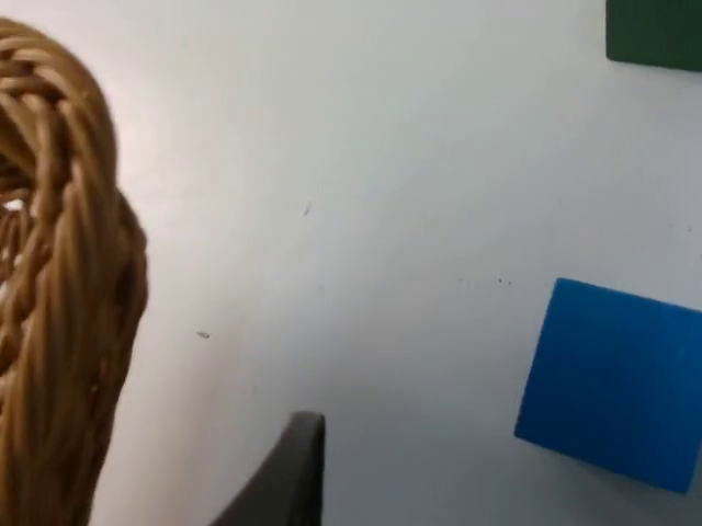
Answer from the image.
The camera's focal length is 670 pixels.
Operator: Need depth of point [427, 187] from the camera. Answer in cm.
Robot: 28.3 centimeters.
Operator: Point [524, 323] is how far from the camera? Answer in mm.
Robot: 256 millimeters.
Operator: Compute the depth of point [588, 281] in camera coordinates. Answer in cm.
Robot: 25.1 centimeters.
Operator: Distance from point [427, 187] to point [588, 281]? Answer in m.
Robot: 0.076 meters.
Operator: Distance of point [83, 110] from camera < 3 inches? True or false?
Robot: False.
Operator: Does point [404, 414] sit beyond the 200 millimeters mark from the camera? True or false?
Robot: True.
